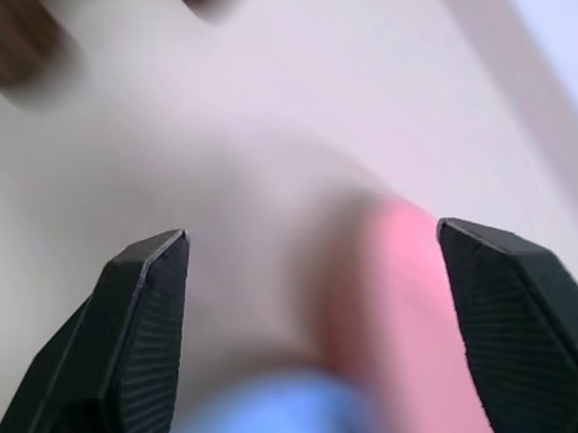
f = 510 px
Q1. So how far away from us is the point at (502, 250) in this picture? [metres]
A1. 0.078 metres or so.

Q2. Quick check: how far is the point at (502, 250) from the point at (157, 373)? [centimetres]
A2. ~5.6 centimetres

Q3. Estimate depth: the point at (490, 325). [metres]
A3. Somewhere near 0.081 metres.

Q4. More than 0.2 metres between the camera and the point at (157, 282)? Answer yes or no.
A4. no

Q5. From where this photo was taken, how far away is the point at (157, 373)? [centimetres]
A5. Its depth is about 7.5 centimetres.

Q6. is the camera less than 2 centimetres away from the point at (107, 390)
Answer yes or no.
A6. no

